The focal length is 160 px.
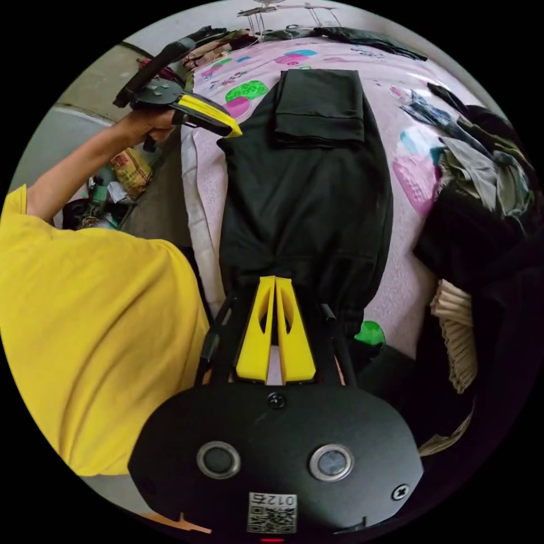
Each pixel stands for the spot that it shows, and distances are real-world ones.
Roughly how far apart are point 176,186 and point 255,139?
1.68 meters

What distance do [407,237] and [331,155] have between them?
7.63 inches

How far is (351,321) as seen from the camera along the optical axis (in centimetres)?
19.5

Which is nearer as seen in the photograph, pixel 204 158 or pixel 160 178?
pixel 204 158

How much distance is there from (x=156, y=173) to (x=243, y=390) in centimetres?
260.4

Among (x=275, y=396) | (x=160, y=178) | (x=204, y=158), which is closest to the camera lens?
(x=275, y=396)

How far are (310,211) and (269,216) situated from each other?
2.35 inches

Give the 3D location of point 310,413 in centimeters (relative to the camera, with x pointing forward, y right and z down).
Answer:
(3.9, 1.2, 4.4)

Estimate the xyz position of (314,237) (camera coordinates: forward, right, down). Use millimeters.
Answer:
(202, 55, -54)

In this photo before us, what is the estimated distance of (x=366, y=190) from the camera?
19.2cm

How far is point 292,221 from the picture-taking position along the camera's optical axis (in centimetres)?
20.8

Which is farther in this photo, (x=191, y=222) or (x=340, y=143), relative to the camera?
(x=191, y=222)

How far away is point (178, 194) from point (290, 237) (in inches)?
67.99

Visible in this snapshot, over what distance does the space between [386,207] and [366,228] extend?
51mm

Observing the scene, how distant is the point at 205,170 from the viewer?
0.29 metres

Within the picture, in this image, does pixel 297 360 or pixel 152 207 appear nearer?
pixel 297 360

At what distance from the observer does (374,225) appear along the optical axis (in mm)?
176

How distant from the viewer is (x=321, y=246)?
20.2 cm

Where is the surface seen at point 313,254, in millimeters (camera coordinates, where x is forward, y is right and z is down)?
(207, 54, -32)

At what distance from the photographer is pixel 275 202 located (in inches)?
8.65

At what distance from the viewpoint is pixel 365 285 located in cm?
18.5

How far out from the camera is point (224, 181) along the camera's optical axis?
280 mm

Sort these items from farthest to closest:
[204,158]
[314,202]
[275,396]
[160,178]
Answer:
[160,178] > [204,158] > [314,202] > [275,396]
